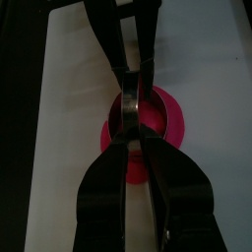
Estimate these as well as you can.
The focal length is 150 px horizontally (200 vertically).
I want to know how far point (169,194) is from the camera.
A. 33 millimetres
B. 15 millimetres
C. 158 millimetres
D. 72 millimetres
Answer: D. 72 millimetres
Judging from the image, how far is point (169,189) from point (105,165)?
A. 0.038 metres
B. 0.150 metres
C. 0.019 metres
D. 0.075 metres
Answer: A. 0.038 metres
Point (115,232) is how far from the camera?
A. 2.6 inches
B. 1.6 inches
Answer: A. 2.6 inches
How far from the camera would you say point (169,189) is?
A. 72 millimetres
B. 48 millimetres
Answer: A. 72 millimetres
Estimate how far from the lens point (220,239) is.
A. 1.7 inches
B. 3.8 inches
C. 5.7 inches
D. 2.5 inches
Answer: D. 2.5 inches
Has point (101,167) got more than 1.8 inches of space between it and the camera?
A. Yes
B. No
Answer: A. Yes
